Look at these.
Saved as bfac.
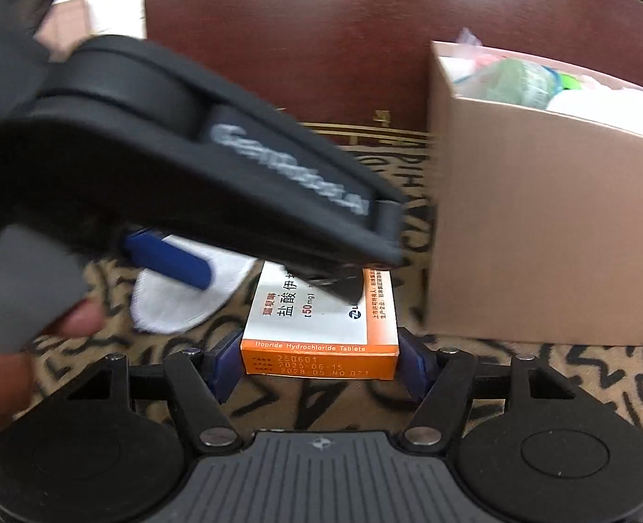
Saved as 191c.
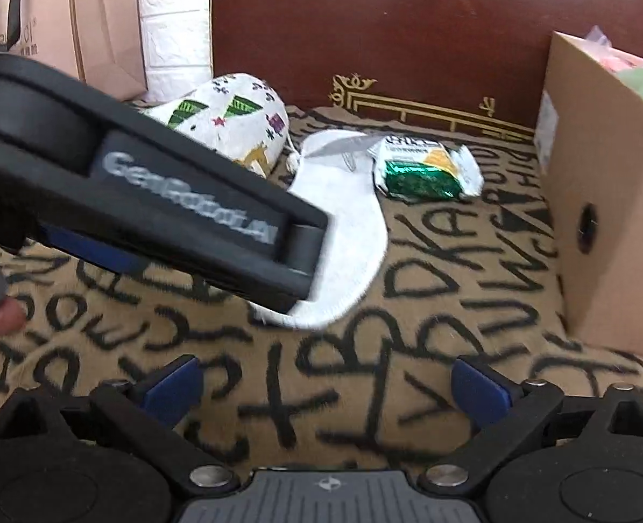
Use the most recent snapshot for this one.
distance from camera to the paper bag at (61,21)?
roughly 0.329 m

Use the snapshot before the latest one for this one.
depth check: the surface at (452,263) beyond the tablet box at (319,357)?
yes

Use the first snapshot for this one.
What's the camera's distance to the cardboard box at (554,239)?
roughly 0.114 m

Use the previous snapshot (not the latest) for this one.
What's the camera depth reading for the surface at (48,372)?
roughly 0.138 m

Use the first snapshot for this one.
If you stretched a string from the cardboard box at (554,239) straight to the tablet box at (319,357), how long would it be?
roughly 0.100 m

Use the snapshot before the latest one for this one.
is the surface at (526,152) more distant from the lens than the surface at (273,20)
no

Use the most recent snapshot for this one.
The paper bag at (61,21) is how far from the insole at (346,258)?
roughly 0.436 m

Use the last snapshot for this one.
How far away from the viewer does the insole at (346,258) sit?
roughly 0.204 m

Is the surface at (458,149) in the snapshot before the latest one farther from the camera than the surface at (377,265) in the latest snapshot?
no

